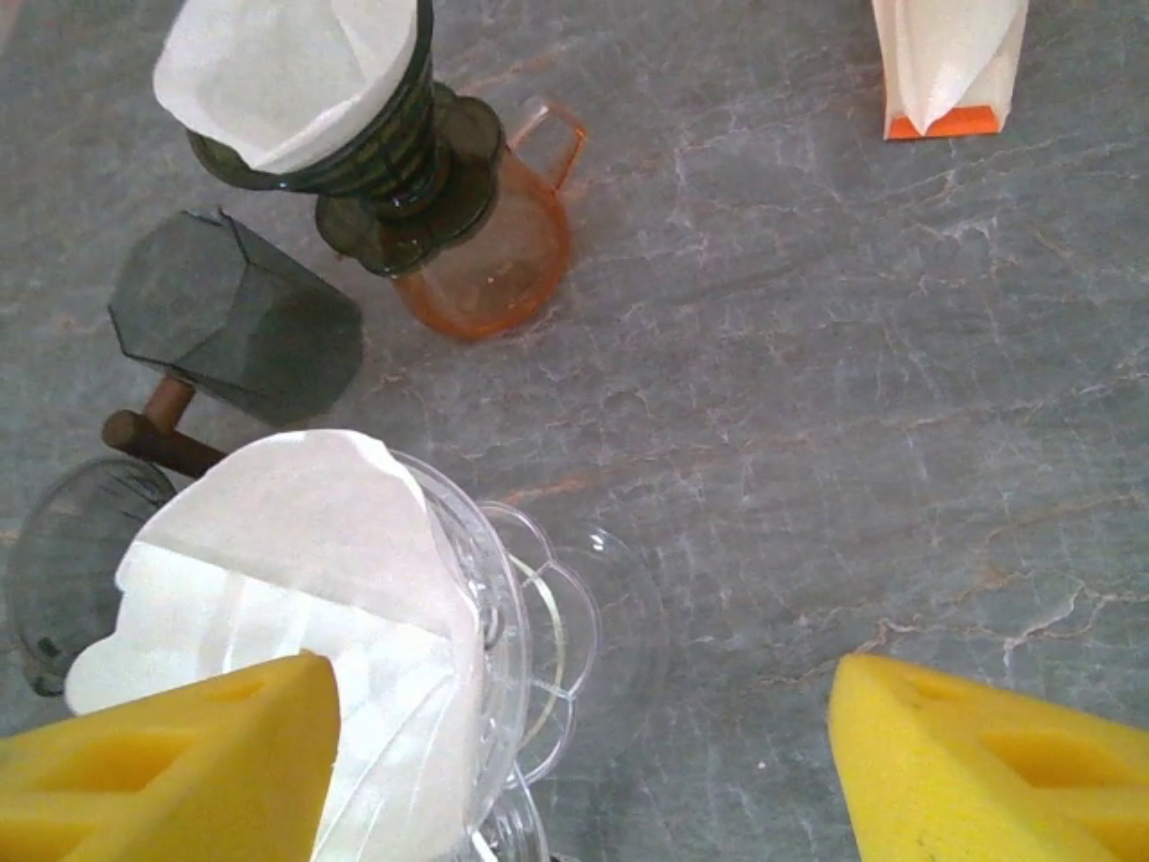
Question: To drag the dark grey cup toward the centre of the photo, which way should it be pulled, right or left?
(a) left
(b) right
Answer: b

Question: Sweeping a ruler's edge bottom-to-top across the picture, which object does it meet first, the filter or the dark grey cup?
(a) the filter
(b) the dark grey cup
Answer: a

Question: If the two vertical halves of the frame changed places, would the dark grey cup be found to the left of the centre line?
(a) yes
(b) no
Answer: b

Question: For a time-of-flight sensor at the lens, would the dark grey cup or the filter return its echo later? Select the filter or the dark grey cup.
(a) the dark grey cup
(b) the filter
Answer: a

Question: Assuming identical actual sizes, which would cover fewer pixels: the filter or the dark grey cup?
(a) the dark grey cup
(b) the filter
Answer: a

